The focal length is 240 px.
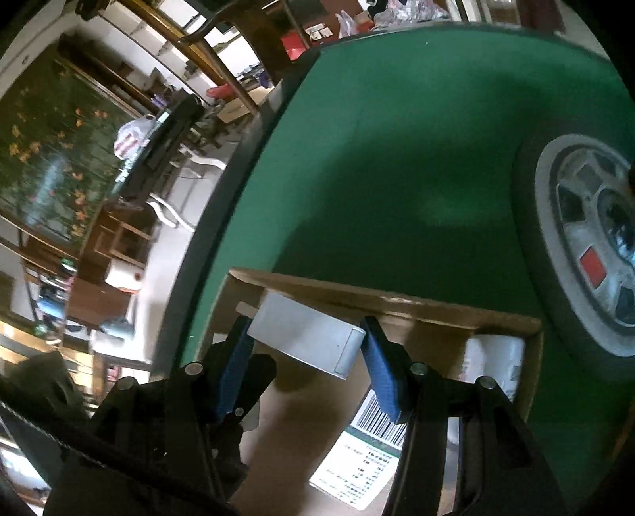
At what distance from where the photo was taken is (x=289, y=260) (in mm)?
199

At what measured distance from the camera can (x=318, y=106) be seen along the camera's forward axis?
0.881 feet

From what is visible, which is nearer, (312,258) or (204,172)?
(312,258)

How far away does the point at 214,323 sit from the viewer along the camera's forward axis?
0.550 ft

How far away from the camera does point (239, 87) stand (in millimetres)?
572

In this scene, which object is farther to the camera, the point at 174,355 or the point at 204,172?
the point at 204,172

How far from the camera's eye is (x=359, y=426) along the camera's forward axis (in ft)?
0.30

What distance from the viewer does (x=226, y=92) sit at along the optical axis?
1.72 m

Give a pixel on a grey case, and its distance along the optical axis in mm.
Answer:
[305, 337], 101 mm

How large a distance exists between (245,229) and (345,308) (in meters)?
0.14

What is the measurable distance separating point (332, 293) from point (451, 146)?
0.504 feet

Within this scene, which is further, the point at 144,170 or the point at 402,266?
the point at 144,170

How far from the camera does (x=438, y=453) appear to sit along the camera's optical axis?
0.131 ft

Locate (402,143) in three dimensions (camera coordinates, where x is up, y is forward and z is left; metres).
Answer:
(0.102, 0.183, -0.084)

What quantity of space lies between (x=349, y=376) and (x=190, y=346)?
0.17m

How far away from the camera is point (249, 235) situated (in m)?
0.24

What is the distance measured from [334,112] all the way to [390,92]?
7.1 centimetres

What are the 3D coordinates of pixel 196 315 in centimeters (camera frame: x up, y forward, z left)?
(-5.7, 23.7, 11.6)
